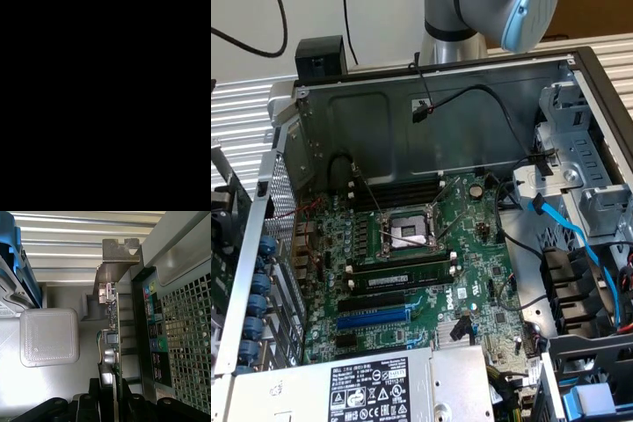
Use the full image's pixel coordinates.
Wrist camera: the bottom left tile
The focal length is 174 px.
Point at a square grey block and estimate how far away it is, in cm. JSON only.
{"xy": [48, 336], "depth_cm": 8.6}
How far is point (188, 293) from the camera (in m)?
0.15
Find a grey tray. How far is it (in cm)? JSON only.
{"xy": [64, 387], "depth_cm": 21.3}
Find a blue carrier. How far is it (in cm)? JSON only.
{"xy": [0, 229], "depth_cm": 7.7}
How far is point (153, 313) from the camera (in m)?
0.21
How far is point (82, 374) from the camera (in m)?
0.22
